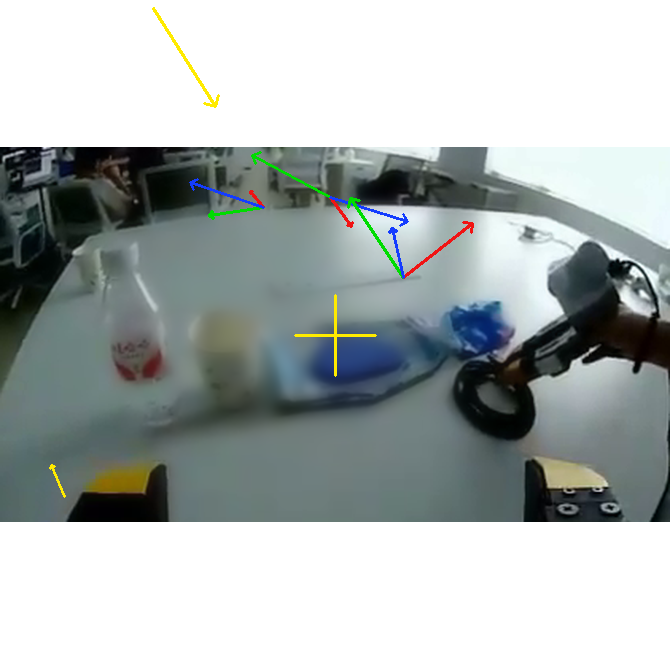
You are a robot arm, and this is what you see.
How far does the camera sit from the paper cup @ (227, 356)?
27.3 cm.
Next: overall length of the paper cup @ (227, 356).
9.7 cm.
